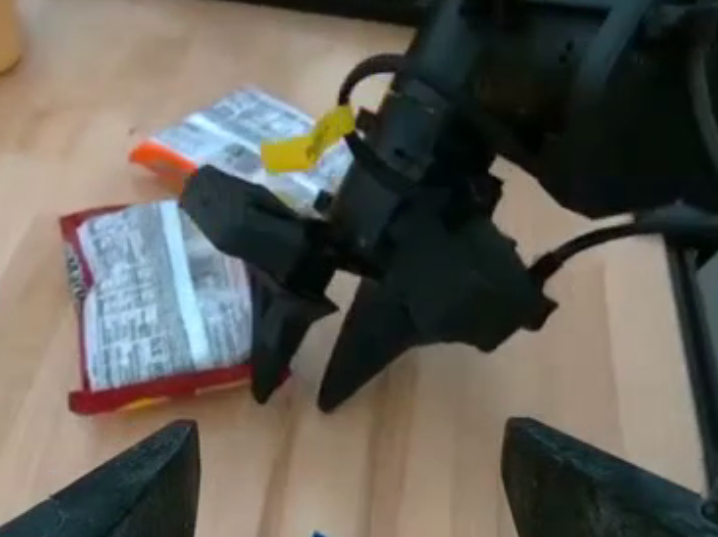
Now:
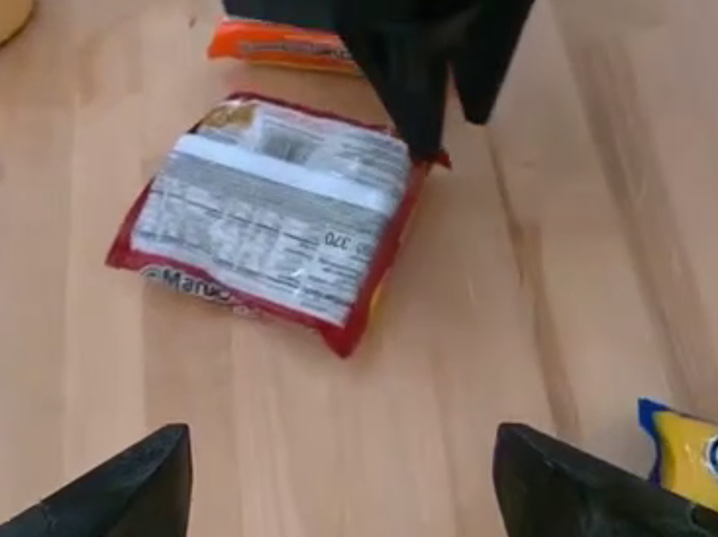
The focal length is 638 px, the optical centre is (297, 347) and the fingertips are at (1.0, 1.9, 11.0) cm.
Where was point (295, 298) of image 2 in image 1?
[95, 350]
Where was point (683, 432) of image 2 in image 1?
out of view
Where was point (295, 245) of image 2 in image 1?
[137, 323]
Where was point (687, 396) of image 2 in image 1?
out of view
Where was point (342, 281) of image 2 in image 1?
[125, 370]
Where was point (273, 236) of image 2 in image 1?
[135, 305]
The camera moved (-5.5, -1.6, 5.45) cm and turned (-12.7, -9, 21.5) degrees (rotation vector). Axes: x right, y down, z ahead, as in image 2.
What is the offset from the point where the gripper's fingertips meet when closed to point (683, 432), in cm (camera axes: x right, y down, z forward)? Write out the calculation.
In image 1: out of view, so can't triangulate
Depth by eye ≈ 22.3 cm
Right of the camera ≈ 13.7 cm
Down from the camera ≈ 3.0 cm
Offset = (right, down, depth) − fingertips = (13.7, 3.0, 22.3) − (1.0, 1.9, 11.0) = (12.7, 1.1, 11.3) cm
If I closed now, would that point be between the fingertips? no
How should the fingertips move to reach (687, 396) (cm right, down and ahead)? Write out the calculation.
In image 1: out of view, so can't triangulate
Depth by eye ≈ 25.3 cm
Right of the camera = (x − centre x) × depth ÷ focal length = (687 − 297) × 25.3 ÷ 638 = 15.5 cm
Down from the camera = (y − centre y) × depth ÷ focal length = (396 − 347) × 25.3 ÷ 638 = 1.9 cm
Offset = (right, down, depth) − fingertips = (15.5, 1.9, 25.3) − (1.0, 1.9, 11.0) = (14.5, 0.0, 14.3) cm
If I closed now, would that point be between the fingertips? no
